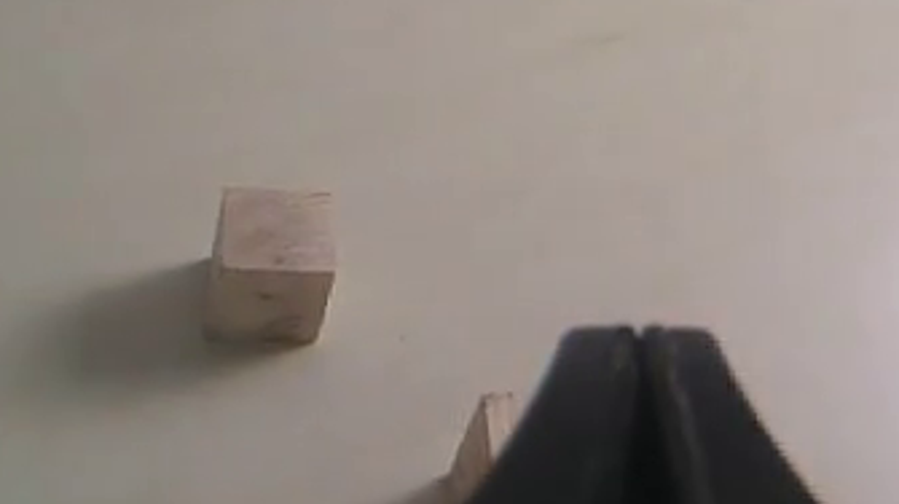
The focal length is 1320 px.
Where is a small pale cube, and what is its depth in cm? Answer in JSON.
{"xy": [275, 253], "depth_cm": 46.2}
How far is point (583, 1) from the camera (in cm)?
70.1
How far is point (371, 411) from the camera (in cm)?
47.4
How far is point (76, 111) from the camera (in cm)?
53.8
